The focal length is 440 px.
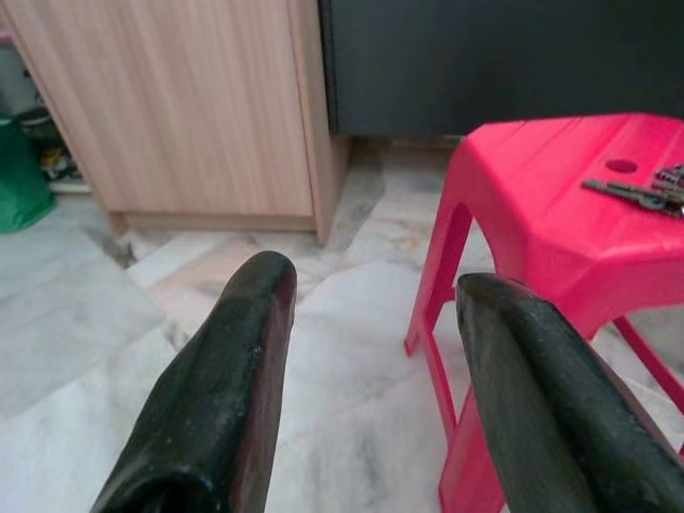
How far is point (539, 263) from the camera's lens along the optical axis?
0.341 meters

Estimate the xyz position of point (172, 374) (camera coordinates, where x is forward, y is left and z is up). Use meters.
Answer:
(0.061, 0.025, -0.017)

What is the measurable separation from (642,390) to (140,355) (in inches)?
35.44

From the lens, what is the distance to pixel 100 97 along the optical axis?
87.8 cm

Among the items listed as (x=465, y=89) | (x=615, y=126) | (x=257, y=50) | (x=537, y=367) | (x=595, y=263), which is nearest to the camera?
(x=537, y=367)

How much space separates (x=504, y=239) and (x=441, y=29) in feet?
2.108

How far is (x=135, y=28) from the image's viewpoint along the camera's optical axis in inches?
30.78

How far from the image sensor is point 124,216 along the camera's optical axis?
3.625 ft

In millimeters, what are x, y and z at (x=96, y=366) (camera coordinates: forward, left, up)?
(815, 472, -207)

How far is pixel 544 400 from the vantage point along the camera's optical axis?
0.203 ft

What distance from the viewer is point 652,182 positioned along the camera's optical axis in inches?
14.97

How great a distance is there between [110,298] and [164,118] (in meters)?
0.407

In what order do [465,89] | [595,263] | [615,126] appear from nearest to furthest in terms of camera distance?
[595,263]
[615,126]
[465,89]

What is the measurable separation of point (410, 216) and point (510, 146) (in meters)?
0.679

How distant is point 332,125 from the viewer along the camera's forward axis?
40.22 inches

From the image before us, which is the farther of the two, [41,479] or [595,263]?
[41,479]

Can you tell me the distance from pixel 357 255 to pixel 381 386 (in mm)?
355

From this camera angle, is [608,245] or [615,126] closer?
[608,245]

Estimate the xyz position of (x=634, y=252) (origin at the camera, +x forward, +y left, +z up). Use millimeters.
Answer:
(313, -208, 3)

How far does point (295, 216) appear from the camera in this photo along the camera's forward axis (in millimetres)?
1008

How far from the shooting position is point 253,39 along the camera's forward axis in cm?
76.6

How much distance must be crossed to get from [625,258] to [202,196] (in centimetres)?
88.6

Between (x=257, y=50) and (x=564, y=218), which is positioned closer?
(x=564, y=218)
